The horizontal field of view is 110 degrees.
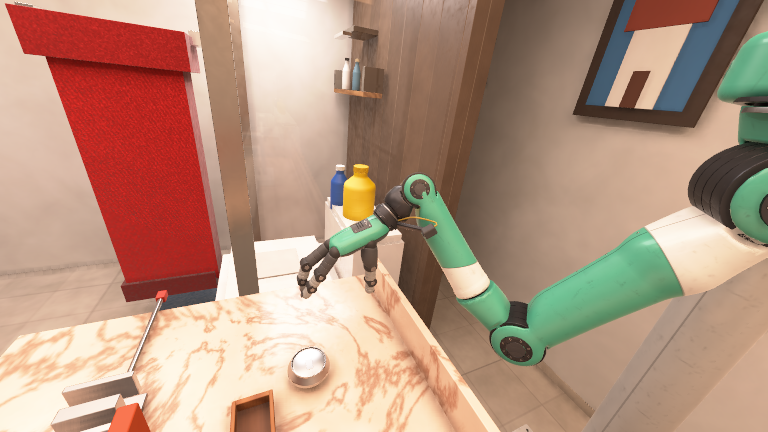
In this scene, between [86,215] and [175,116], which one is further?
[86,215]

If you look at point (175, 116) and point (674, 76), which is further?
point (175, 116)

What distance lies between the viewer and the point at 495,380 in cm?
160.9

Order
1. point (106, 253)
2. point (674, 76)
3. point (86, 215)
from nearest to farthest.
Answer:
point (674, 76) → point (86, 215) → point (106, 253)

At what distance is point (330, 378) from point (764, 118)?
2.605 feet

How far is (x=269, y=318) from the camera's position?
28.65 inches

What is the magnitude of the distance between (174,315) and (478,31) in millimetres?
1369

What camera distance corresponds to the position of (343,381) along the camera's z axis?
0.59m

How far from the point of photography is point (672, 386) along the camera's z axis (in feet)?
1.85

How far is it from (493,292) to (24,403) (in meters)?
0.90

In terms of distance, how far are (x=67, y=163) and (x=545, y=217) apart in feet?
10.42

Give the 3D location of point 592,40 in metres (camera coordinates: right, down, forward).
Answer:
(1.014, -0.853, 1.315)

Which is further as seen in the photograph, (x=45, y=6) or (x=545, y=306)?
(x=45, y=6)

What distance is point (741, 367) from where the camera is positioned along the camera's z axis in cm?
97.4

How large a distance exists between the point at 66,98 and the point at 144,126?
265 millimetres

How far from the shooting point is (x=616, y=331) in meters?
1.32

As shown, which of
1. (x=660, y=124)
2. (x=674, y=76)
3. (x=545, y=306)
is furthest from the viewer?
(x=660, y=124)

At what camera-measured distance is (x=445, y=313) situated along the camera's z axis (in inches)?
81.70

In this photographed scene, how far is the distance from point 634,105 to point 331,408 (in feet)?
5.08

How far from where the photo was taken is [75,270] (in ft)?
6.87

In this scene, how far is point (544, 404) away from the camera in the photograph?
59.34 inches

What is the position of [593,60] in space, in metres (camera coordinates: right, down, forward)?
(0.984, -0.730, 1.271)

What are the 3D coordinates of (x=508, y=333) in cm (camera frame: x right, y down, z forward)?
(24.5, 23.2, 53.3)
